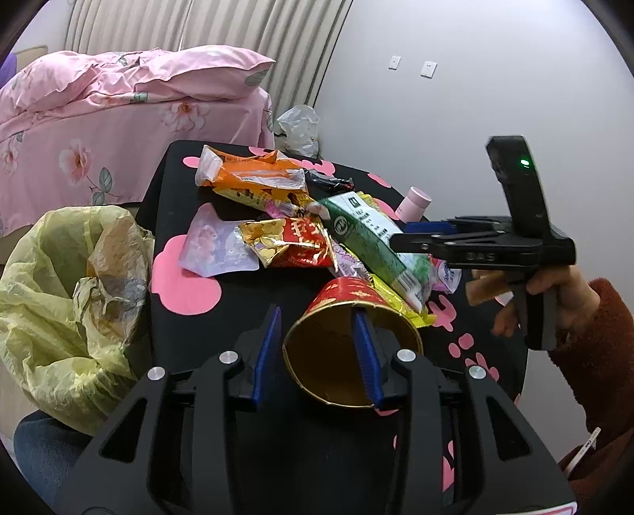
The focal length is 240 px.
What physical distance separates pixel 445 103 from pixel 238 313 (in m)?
1.116

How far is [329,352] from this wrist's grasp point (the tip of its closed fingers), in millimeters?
35

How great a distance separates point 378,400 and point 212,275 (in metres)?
0.169

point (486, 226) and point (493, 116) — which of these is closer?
point (486, 226)

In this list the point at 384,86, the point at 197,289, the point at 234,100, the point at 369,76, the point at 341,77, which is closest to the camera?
the point at 197,289

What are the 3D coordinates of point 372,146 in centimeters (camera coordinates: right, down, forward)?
(34.5, -63.1, 131.0)

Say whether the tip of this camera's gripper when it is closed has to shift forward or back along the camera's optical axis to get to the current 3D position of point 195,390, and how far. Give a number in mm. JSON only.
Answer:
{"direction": "back", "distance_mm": 67}

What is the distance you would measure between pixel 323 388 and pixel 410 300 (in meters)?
0.127

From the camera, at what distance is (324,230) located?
0.236 meters

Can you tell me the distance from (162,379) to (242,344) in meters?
0.036

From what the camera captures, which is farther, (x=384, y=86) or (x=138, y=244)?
(x=384, y=86)

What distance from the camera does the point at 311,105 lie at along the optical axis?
206.5 cm

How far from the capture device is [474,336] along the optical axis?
0.865 ft

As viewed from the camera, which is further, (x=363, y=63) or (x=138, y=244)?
(x=363, y=63)

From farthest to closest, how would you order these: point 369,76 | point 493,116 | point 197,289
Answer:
point 369,76 → point 493,116 → point 197,289

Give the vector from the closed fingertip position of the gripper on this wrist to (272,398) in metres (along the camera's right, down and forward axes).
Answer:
(-0.027, 0.060, 0.006)

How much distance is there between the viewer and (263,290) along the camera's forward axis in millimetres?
203

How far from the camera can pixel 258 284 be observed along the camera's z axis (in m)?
0.206

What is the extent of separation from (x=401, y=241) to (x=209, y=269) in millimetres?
171

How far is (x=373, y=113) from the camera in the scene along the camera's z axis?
4.163ft

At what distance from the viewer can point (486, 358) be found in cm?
23.6

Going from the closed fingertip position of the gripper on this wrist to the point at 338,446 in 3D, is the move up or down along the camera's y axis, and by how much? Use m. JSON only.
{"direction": "down", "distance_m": 0.092}

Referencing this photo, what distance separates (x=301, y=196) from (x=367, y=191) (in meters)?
0.284

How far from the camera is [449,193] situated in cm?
85.3

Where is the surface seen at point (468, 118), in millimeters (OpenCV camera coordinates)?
(605, -528, 699)

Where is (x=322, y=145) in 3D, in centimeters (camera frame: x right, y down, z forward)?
(7.2, -90.3, 191.0)

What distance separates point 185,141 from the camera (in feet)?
1.270
